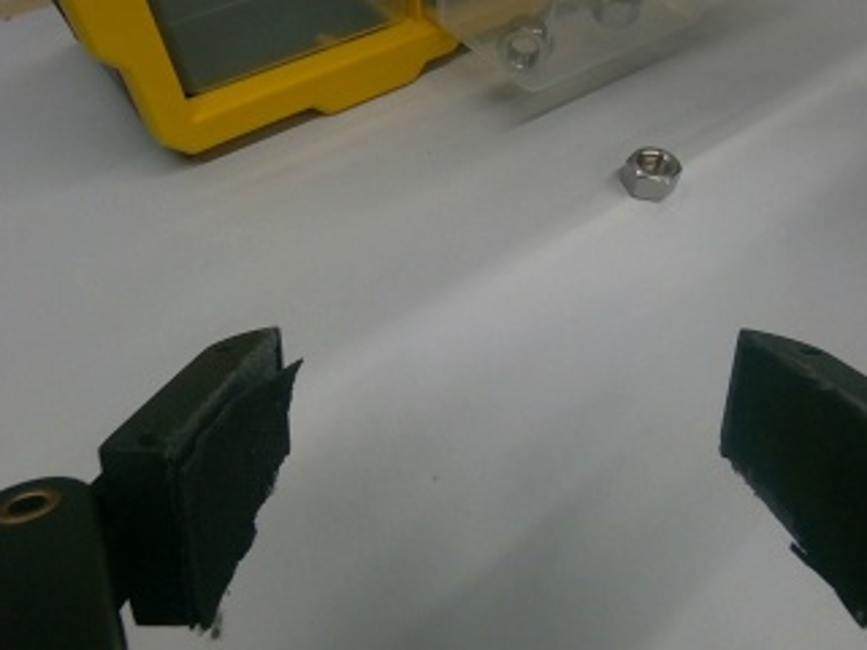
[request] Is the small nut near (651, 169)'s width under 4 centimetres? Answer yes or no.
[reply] Yes.
